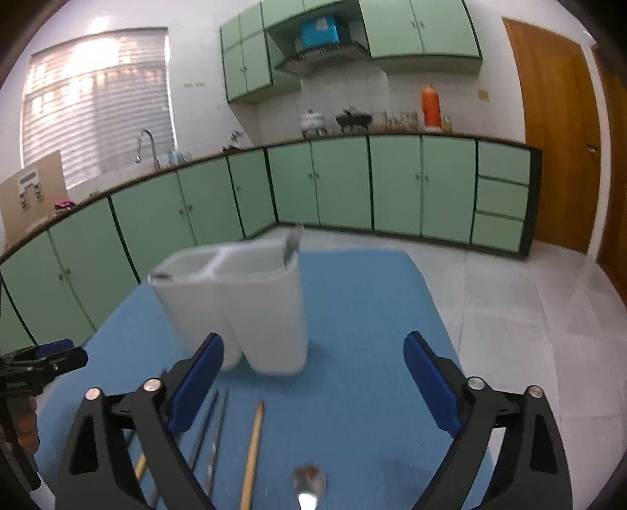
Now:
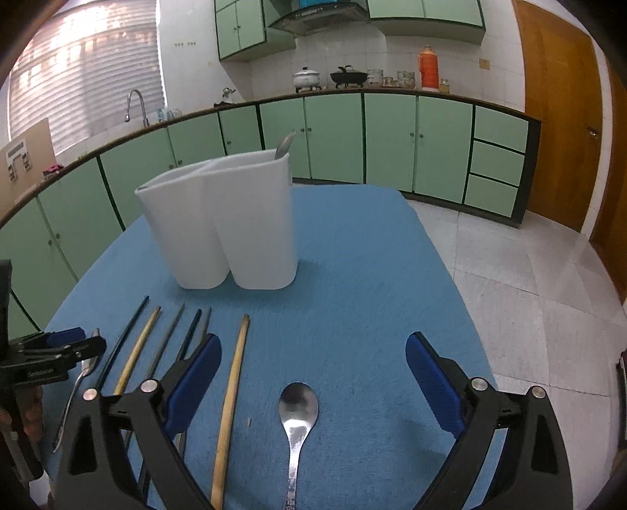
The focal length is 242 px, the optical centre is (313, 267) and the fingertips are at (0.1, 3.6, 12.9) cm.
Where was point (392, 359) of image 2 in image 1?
[393, 438]
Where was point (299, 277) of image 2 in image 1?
[310, 360]
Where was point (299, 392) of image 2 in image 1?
[310, 470]
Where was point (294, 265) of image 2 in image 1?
[305, 350]
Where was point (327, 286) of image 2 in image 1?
[336, 369]
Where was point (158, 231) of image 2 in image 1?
[172, 317]
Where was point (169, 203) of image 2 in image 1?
[183, 297]
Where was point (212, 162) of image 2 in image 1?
[224, 252]
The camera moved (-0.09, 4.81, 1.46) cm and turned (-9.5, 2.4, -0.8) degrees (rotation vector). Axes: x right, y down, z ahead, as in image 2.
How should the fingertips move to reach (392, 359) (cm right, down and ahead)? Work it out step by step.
In image 1: (393, 438)
Lens distortion: too large to triangulate
Depth ≈ 16.4 cm
Right of the camera ≈ 5.9 cm
Down from the camera ≈ 6.8 cm
From the fingertips = (right, down, depth) − fingertips = (5.9, 6.8, 16.4) − (0.1, 3.6, 12.9) = (5.8, 3.2, 3.5) cm
Would closing now pinch that exact spot? no
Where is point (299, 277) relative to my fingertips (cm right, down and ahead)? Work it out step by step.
In image 1: (310, 360)
Lens distortion: too large to triangulate
Depth ≈ 24.7 cm
Right of the camera = (x − centre x) × depth ÷ focal length = (299 − 313) × 24.7 ÷ 242 = -1.4 cm
Down from the camera = (y − centre y) × depth ÷ focal length = (277 − 267) × 24.7 ÷ 242 = 1.0 cm
From the fingertips = (right, down, depth) − fingertips = (-1.4, 1.0, 24.7) − (0.1, 3.6, 12.9) = (-1.5, -2.6, 11.8) cm
Would closing now pinch that exact spot? no
